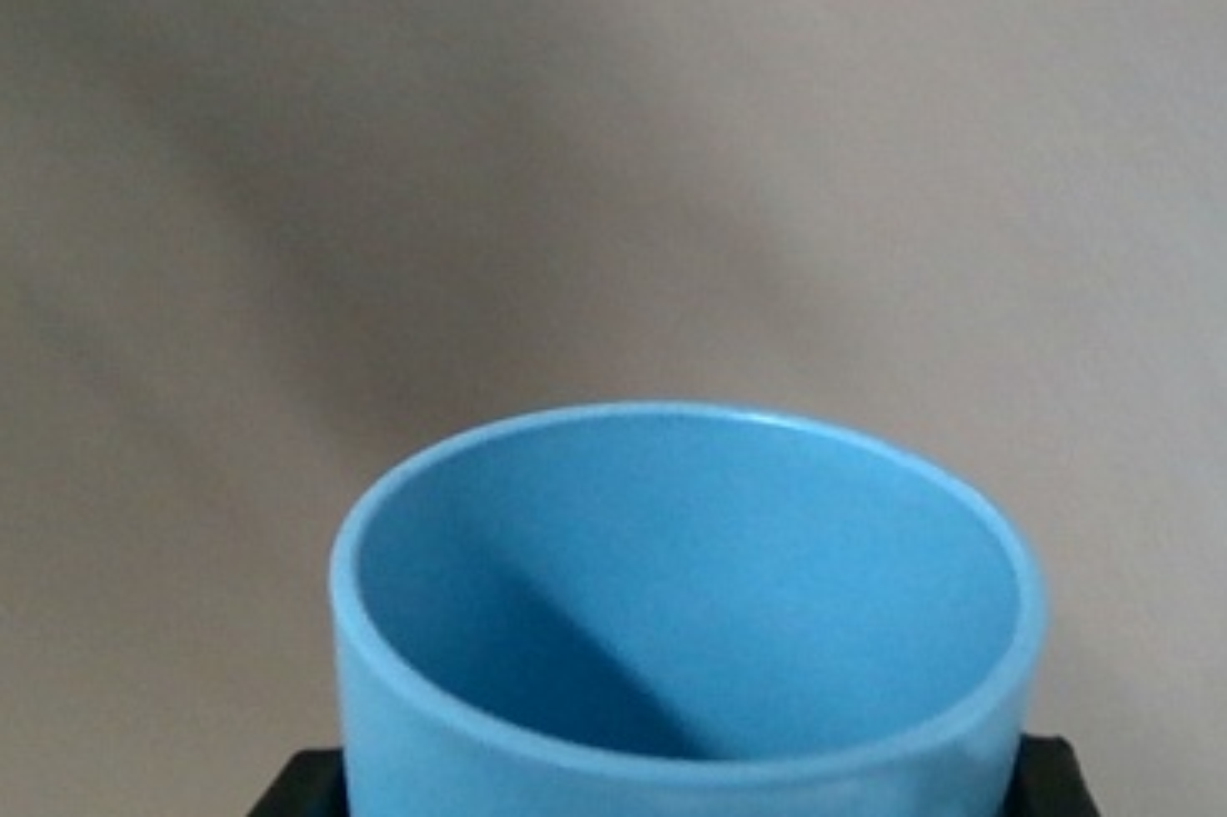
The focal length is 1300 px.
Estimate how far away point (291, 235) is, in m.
0.329
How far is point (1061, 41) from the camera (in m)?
0.306
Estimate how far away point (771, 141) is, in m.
0.316
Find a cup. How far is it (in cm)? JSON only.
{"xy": [681, 665], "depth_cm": 18.6}
